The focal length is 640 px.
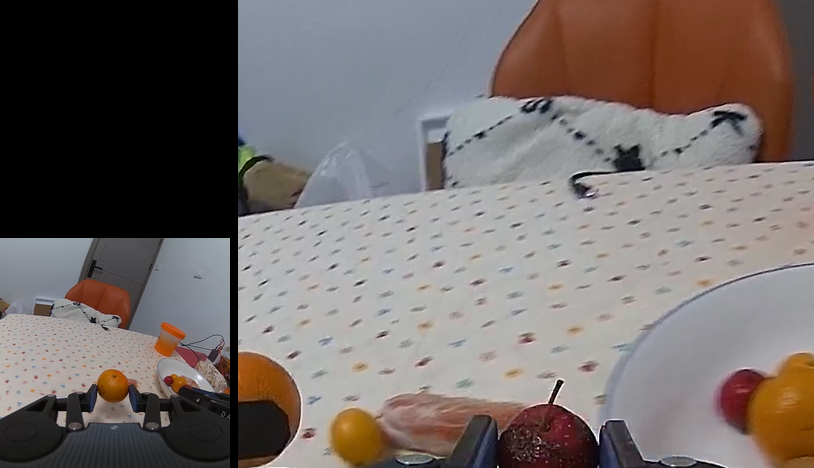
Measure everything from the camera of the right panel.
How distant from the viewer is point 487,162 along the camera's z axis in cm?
93.0

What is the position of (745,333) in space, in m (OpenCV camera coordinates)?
(0.098, 0.044, 0.275)

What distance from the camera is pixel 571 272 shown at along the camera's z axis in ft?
1.33

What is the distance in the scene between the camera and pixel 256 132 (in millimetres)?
1928

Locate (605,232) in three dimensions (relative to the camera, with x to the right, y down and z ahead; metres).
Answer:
(0.056, -0.001, 0.451)

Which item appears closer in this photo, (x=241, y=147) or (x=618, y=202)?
(x=618, y=202)

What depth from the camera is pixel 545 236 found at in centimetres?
46.2

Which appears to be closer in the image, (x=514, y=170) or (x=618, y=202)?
(x=618, y=202)

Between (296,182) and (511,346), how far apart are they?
161.8 centimetres

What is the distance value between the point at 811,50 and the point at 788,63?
0.96 m

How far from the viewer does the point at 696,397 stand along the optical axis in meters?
0.25

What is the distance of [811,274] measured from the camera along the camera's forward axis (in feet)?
0.94

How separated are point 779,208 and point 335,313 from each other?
31.6cm

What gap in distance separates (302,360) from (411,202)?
0.24 m

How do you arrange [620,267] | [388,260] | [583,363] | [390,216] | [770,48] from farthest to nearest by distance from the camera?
[770,48]
[390,216]
[388,260]
[620,267]
[583,363]

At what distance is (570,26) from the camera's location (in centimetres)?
99.2

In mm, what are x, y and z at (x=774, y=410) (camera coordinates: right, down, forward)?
(88, 62, 211)

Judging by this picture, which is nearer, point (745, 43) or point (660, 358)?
point (660, 358)

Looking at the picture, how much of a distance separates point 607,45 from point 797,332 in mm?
778

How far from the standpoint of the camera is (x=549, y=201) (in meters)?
0.53

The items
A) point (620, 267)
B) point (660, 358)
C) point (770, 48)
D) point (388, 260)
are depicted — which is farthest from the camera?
point (770, 48)

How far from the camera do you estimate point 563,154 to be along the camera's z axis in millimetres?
890

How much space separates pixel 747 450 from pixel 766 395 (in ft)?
0.10
